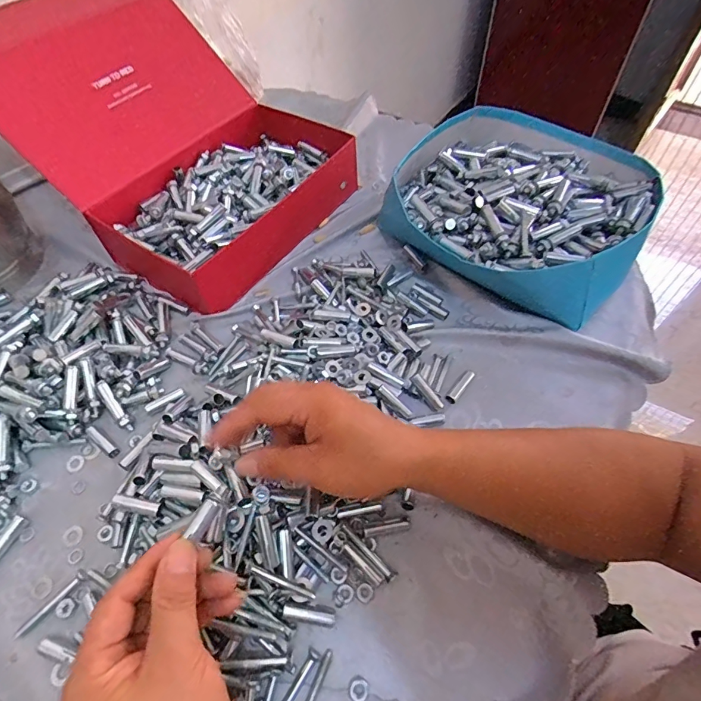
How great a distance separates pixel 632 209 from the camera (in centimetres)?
45.4

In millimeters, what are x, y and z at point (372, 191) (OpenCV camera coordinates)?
(32, -232, 618)

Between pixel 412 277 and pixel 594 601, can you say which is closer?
pixel 594 601

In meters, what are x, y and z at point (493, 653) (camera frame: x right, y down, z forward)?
(0.105, 0.222, 0.310)

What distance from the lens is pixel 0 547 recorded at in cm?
35.2

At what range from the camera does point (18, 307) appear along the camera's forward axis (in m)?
0.512

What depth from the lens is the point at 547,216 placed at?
1.503 ft

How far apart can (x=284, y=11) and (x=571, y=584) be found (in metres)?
1.304

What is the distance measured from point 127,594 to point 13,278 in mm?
459

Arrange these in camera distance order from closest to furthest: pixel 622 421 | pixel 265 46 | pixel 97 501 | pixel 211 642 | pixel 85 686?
pixel 85 686 → pixel 211 642 → pixel 97 501 → pixel 622 421 → pixel 265 46

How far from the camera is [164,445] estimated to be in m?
0.375

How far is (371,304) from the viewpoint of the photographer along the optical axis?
467mm

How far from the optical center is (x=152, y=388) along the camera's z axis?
428 mm

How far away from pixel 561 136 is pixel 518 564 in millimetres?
521

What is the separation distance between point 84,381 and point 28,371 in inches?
1.93

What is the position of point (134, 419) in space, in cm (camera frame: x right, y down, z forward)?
(-21.3, 6.8, 41.9)

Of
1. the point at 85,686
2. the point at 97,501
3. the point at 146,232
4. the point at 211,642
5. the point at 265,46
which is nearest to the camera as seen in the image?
the point at 85,686

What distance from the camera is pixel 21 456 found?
1.296 ft

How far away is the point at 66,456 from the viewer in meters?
0.400

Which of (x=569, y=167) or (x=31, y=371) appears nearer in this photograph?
(x=31, y=371)

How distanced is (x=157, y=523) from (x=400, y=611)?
0.664ft

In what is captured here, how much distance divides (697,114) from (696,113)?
1.6 centimetres

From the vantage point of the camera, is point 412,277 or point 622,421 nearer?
point 622,421
